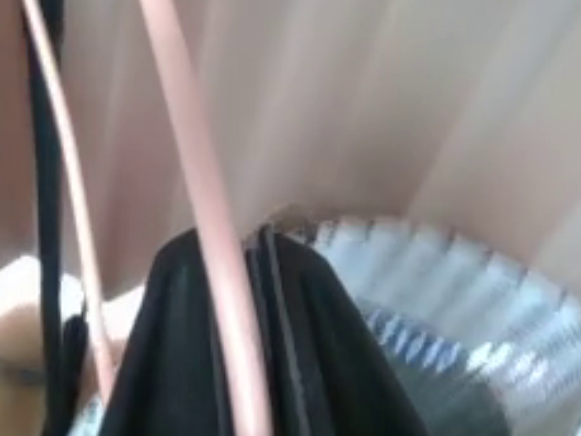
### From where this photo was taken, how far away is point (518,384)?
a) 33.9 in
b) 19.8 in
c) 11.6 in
a

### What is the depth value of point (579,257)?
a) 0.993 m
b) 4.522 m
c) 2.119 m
a

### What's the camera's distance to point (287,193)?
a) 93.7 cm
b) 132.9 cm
a

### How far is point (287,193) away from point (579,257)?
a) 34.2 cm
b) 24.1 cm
a

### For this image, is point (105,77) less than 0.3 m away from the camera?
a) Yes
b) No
b

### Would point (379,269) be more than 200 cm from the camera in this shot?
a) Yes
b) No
b

